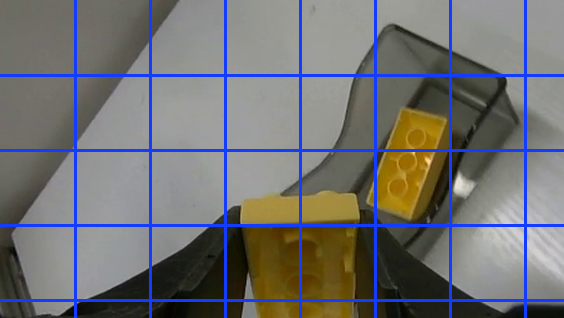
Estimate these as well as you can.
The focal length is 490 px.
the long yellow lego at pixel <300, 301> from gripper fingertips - 0.026 metres.
